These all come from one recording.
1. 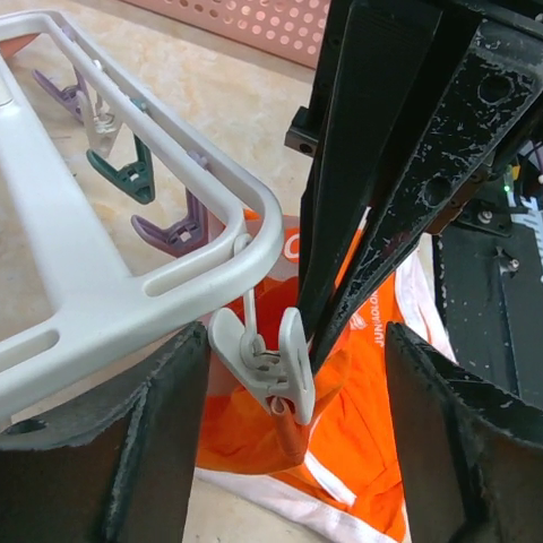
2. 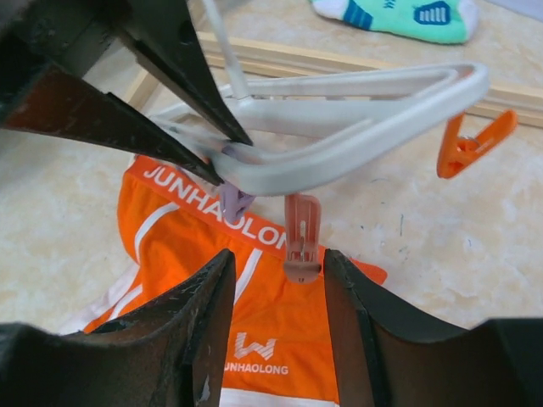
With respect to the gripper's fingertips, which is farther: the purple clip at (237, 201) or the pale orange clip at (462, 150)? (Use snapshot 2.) pale orange clip
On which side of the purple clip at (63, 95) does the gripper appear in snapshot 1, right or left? right
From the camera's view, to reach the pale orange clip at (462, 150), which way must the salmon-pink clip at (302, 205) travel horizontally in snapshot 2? right
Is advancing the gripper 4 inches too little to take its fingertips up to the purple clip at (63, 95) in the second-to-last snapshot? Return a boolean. true
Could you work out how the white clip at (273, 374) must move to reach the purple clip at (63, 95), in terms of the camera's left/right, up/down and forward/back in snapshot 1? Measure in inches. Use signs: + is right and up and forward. (-7.1, 6.9, 9.4)
